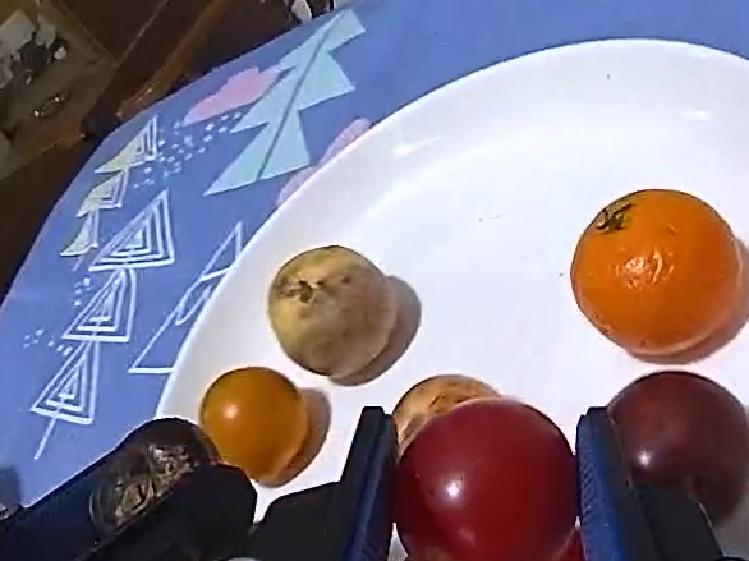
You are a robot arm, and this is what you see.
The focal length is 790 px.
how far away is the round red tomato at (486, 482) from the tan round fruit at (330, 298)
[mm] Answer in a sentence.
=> The tan round fruit at (330, 298) and the round red tomato at (486, 482) are 156 mm apart.
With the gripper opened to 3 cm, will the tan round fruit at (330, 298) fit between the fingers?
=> No.
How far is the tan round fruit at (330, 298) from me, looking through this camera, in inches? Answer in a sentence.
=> The distance between the lens and the tan round fruit at (330, 298) is 10.2 in.
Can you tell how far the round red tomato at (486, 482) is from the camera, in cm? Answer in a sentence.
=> The round red tomato at (486, 482) is at a depth of 11.4 cm.
